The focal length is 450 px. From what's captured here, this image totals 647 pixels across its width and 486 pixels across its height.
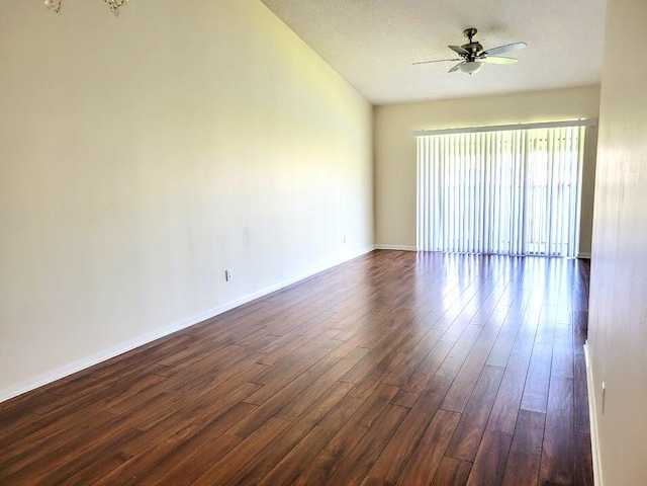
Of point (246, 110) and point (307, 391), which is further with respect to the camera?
point (246, 110)

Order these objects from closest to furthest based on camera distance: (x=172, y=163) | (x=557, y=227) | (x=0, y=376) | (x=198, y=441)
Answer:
(x=198, y=441) → (x=0, y=376) → (x=172, y=163) → (x=557, y=227)

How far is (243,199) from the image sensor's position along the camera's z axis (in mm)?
4559

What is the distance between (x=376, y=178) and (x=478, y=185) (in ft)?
6.21

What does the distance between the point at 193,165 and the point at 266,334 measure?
1.57 m

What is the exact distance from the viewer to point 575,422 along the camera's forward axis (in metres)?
2.18

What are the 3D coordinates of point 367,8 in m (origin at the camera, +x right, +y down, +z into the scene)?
(0.44, -2.35, 4.54)

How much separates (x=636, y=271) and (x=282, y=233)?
4428 millimetres

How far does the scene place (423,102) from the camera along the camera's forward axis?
26.7 ft

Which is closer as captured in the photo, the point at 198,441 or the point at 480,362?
the point at 198,441

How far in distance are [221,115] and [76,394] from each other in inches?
105

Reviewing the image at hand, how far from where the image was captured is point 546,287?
5176mm

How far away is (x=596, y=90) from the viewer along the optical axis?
7.05 meters

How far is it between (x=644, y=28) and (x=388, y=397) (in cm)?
200

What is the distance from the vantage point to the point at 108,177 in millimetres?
3070

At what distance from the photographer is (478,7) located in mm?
4426

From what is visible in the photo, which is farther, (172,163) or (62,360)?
(172,163)

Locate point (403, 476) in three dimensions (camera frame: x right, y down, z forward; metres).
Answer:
(0.32, 0.93, 1.81)

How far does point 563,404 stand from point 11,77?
346cm

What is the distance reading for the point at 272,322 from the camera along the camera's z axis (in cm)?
394

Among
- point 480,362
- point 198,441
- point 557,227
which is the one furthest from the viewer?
point 557,227

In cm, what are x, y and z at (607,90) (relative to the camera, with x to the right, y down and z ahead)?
(141, -76, 224)

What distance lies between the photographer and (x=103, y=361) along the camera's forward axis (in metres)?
3.04
